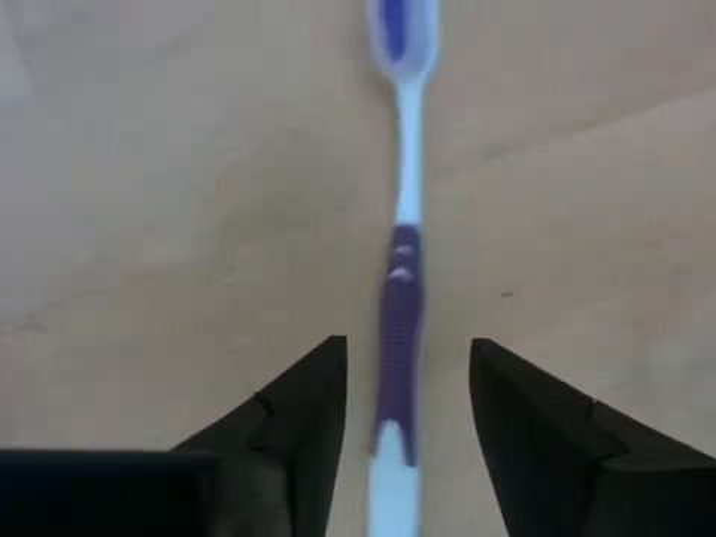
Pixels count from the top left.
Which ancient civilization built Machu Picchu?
The Inca
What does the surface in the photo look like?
A beige, faintly marbled surface
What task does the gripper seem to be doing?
It seems to be lining up to pick up a toothbrush.
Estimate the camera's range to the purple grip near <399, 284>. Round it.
13 cm.
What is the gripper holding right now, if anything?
Nothing; its jaws are open
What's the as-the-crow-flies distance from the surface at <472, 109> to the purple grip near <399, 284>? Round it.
5 cm.
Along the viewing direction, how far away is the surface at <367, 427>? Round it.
13 cm.
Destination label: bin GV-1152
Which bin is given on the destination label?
The label gives bin GV-1152.
